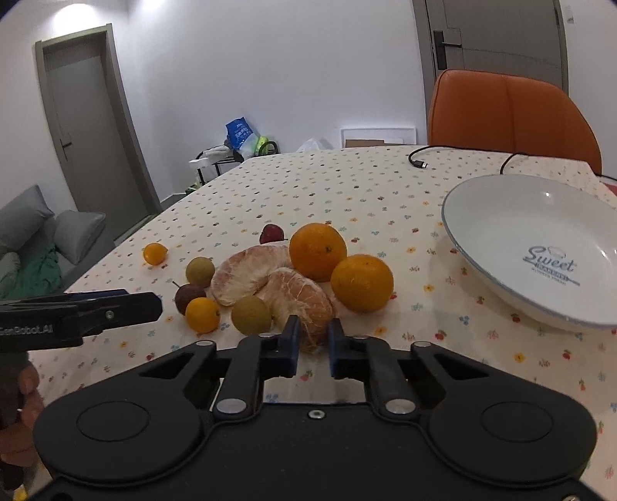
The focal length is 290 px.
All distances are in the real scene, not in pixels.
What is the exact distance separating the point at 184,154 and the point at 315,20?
1614mm

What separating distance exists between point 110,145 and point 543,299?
2.94 meters

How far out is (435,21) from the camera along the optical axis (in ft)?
3.49

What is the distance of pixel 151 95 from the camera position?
201.0 centimetres

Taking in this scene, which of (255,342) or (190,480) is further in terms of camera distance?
(255,342)

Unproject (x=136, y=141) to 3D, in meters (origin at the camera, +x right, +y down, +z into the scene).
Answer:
(-1.686, -1.067, 2.155)

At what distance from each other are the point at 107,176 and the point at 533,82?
2.90 meters

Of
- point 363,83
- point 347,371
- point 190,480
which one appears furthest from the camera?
point 363,83

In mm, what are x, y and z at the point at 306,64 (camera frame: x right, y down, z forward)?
(-62, -1179, 1499)

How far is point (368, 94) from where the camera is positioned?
1493 mm

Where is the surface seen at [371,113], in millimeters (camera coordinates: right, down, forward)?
(329, -848, 1556)

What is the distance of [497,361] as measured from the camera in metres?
0.13

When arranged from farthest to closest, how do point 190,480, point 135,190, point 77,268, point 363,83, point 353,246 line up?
point 135,190
point 363,83
point 77,268
point 353,246
point 190,480

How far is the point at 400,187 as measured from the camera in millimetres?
338

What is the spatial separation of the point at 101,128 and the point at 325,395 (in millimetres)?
2862

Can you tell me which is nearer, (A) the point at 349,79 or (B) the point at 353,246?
(B) the point at 353,246

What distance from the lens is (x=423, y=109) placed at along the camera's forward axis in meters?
1.43

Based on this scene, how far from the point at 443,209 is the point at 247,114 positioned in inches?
78.80

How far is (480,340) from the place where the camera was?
0.15 metres

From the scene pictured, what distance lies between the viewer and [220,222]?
342mm

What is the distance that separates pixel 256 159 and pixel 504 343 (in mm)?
559

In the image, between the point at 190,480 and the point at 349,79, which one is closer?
the point at 190,480

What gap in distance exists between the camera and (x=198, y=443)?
4.3cm
